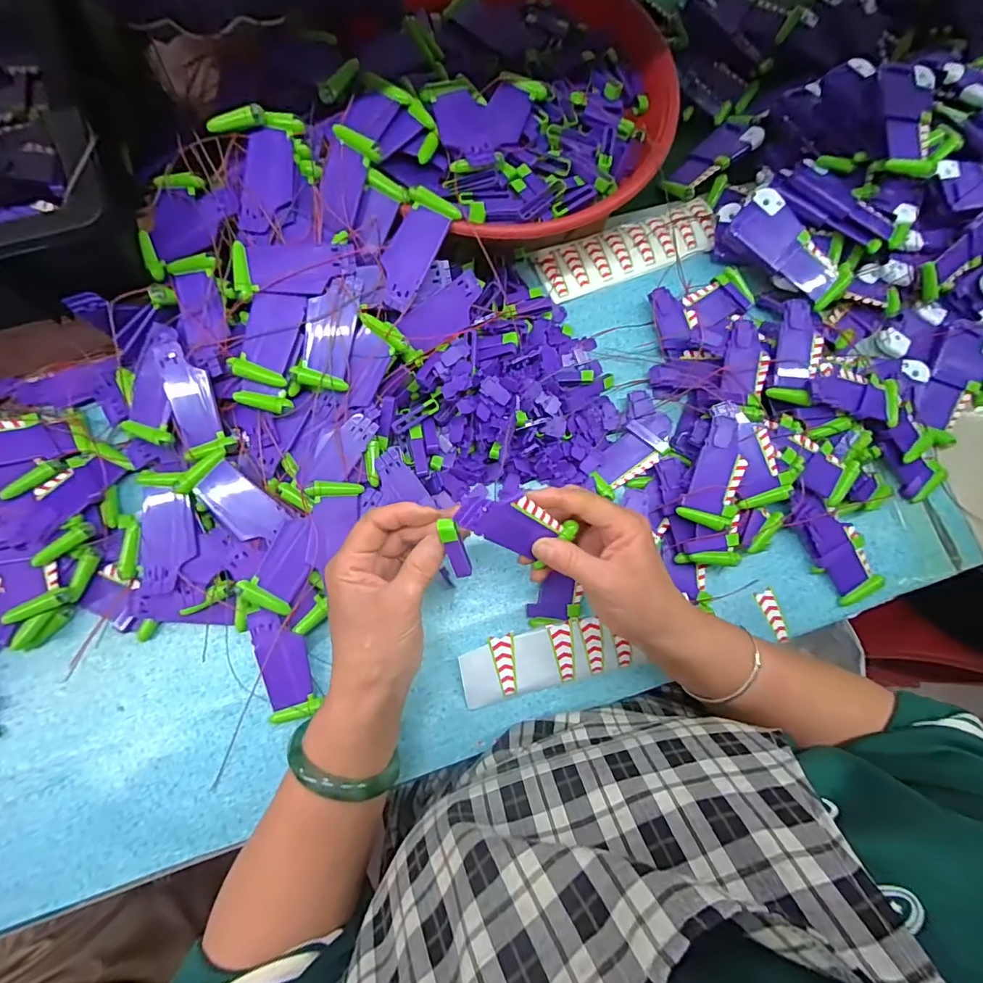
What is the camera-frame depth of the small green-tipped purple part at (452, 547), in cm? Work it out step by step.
Opposite edges: (443, 517), (466, 577)
Actual size across the view: about 4.1 cm
Size in pixels = sqrt((466 - 443)^2 + (577 - 517)^2) = 64 px
Focal length: about 480 px
Distance = focal length * actual size / size in pixels = 480 * 4.1 / 64 = 30.7 cm
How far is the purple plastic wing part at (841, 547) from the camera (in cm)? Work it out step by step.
Opposite edges: (800, 490), (864, 599)
Actual size across the view: about 11.0 cm
Size in pixels = sqrt((864 - 800)^2 + (599 - 490)^2) = 126 px
Distance = focal length * actual size / size in pixels = 480 * 11.0 / 126 = 41.9 cm
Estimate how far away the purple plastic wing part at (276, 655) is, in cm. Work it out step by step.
Opposite edges: (265, 611), (295, 707)
Actual size across the view: about 7.8 cm
Size in pixels = sqrt((295 - 265)^2 + (707 - 611)^2) = 101 px
Distance = focal length * actual size / size in pixels = 480 * 7.8 / 101 = 37.1 cm
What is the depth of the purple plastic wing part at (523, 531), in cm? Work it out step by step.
Opposite edges: (472, 496), (571, 541)
Actual size across the view: about 7.1 cm
Size in pixels = sqrt((571 - 472)^2 + (541 - 496)^2) = 109 px
Distance = focal length * actual size / size in pixels = 480 * 7.1 / 109 = 31.3 cm
